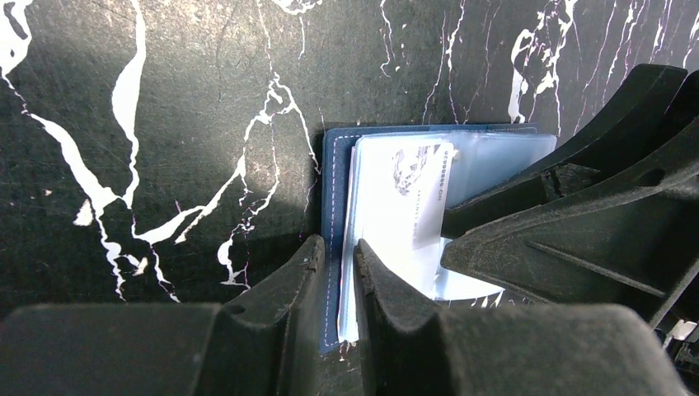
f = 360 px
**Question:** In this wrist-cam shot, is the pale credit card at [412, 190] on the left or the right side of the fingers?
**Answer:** right

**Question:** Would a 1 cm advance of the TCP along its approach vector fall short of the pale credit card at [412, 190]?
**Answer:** yes

